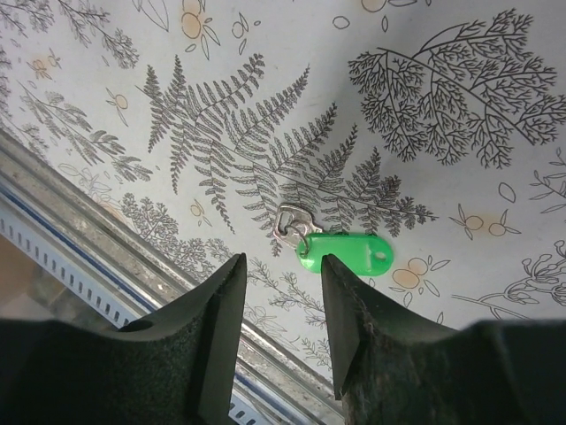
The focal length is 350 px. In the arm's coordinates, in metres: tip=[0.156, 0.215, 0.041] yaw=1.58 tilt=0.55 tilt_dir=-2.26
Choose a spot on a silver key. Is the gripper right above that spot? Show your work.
Silver key: pixel (297, 226)
Spot straight below the gripper: (314, 221)
Gap right in the image ≈ -0.009 m
Gap up in the image ≈ -0.005 m
Image right, in the arm's axes = (cos(yaw), sin(yaw)) = (cos(1.58), sin(1.58)) = (-0.009, 1.000)
Image up, in the arm's axes = (-sin(yaw), cos(yaw)) = (-1.000, -0.009)
Move = gap right · image right + gap up · image up = -0.009 · (-0.009, 1.000) + (-0.005) · (-1.000, -0.009) = (0.005, -0.009) m
Target = tip + move = (0.156, 0.215) + (0.005, -0.009) = (0.161, 0.206) m
Length of the move = √(0.005² + (-0.009)²) = 0.010 m
Lined up (within 0.02 m)? 0.010 < 0.02, so yes
